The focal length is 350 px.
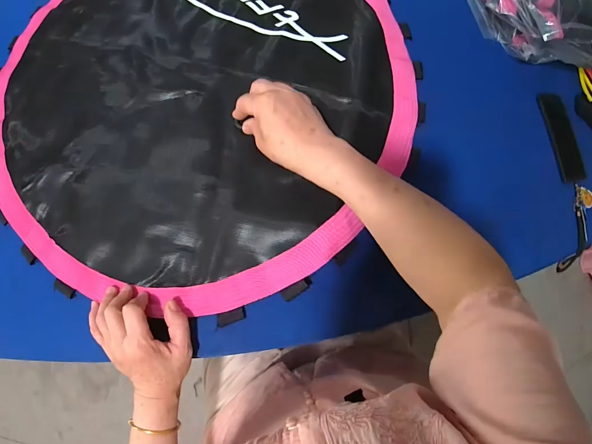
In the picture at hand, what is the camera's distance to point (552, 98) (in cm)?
51.5

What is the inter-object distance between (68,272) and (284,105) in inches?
13.77

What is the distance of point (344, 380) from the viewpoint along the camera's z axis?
1.429ft

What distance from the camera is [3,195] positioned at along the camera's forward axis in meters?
0.396

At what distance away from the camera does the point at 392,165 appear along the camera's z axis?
0.454m

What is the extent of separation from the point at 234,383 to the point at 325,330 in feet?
0.634

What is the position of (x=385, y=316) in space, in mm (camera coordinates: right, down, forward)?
(123, 128, 460)

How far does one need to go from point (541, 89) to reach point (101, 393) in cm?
149.8

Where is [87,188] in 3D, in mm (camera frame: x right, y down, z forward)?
(-297, -45, 441)

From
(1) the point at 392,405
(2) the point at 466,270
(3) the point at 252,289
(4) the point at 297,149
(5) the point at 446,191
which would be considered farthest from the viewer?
(5) the point at 446,191

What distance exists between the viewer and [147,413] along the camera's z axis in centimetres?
35.7

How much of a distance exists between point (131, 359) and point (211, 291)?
0.127 meters

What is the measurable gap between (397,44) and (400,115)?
13.3 cm

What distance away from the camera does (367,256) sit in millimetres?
431

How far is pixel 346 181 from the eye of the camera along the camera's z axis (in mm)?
351

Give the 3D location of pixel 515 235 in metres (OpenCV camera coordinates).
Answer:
(0.339, 0.027, 0.464)

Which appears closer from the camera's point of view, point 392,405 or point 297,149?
point 392,405

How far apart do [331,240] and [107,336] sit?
0.286 meters

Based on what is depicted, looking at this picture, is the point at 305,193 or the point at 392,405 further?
the point at 305,193

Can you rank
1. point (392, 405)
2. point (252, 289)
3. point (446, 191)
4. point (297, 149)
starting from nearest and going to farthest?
point (392, 405), point (297, 149), point (252, 289), point (446, 191)

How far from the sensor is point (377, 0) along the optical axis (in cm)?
50.9

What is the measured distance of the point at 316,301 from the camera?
16.59 inches
